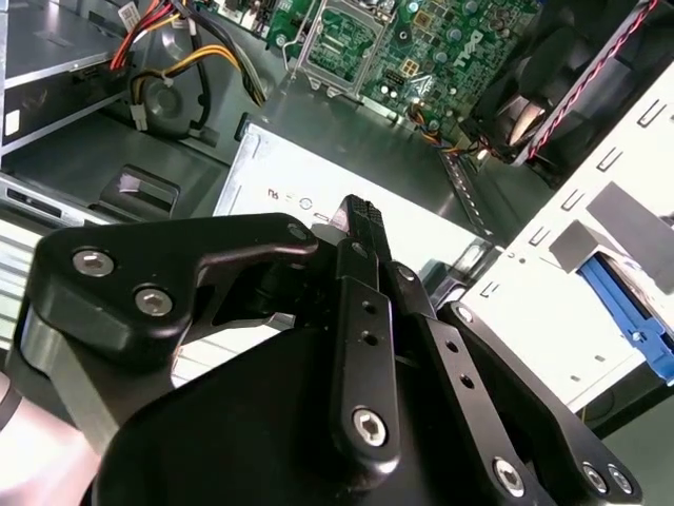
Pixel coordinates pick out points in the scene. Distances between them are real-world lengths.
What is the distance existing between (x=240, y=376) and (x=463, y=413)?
0.040 metres

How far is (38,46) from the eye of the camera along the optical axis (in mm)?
234

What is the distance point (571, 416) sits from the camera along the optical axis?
0.093 meters

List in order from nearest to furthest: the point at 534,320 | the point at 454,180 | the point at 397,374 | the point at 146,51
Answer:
1. the point at 397,374
2. the point at 454,180
3. the point at 146,51
4. the point at 534,320

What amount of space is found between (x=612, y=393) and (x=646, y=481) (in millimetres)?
354

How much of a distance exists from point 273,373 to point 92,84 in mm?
275

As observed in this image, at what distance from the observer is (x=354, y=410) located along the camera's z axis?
65 millimetres

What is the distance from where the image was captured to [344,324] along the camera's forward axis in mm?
85

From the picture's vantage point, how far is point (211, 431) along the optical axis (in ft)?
0.199

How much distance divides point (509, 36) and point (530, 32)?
5.3 cm

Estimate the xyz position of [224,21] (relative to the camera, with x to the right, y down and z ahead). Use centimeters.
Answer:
(-7.9, -16.4, 29.4)

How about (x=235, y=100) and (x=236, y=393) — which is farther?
(x=235, y=100)

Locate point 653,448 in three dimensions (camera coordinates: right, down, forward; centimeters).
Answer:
(126.9, 78.8, 164.6)

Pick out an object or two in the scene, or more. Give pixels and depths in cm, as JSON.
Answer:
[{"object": "pale slotted fixture", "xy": [527, 306], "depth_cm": 44.8}]

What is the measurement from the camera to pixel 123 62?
0.917ft

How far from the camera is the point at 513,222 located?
23.7cm

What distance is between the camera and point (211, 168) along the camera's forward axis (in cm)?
34.6

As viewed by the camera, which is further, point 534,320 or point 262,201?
point 534,320
